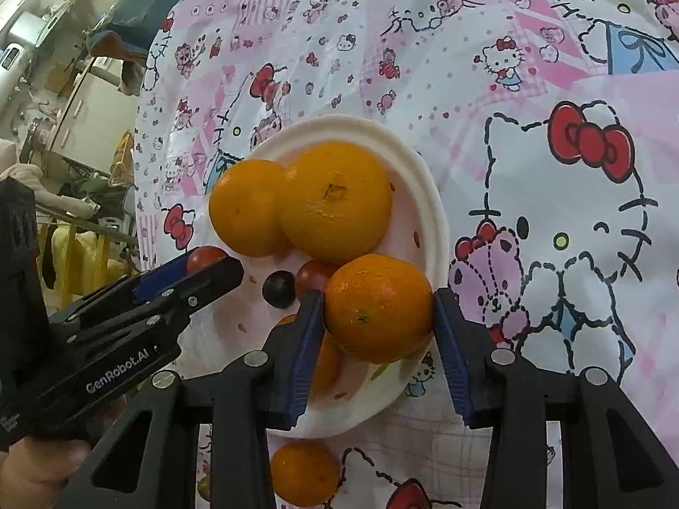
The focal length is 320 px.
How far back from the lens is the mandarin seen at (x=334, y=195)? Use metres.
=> 0.150
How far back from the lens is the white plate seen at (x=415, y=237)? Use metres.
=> 0.160
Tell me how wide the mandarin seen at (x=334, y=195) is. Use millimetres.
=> 58
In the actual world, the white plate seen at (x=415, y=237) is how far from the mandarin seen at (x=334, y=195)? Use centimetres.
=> 4.5
